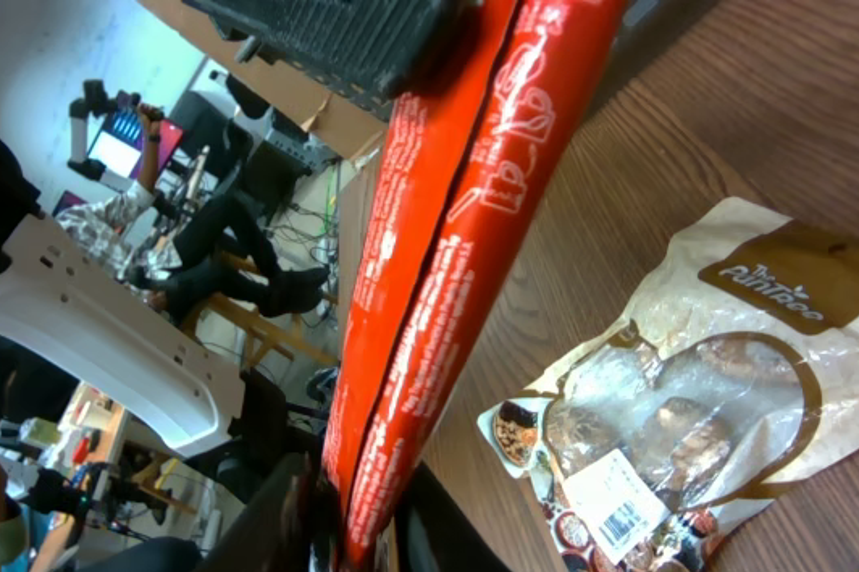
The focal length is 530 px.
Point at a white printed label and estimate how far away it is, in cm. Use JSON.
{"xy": [615, 503], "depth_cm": 27.0}
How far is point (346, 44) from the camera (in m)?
0.070
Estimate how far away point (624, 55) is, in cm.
48.1
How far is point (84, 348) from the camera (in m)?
0.322
